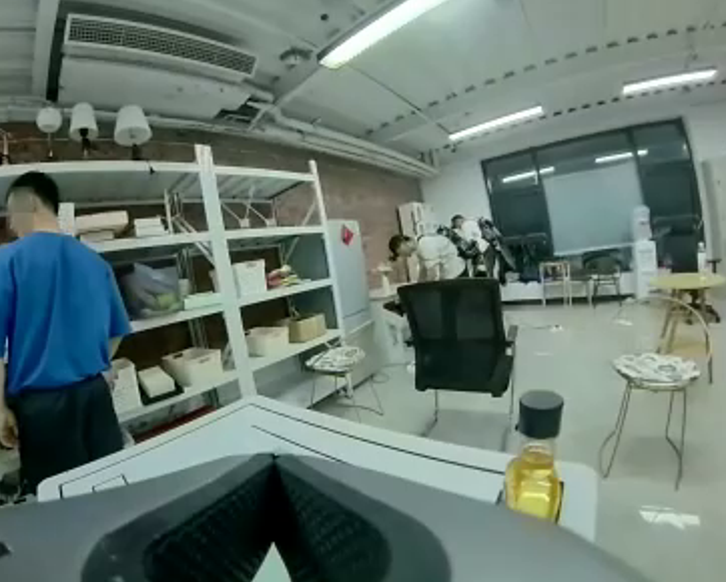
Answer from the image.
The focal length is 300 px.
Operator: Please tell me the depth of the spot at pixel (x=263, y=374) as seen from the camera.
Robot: 2.54 meters.
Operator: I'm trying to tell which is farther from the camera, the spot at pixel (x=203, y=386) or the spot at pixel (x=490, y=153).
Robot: The spot at pixel (x=490, y=153).
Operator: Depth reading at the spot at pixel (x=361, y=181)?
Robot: 4.29 meters.
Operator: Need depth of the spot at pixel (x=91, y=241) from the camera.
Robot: 1.06 meters.
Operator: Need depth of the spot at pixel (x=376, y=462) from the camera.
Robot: 0.47 meters.
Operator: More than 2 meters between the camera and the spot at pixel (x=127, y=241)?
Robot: No.
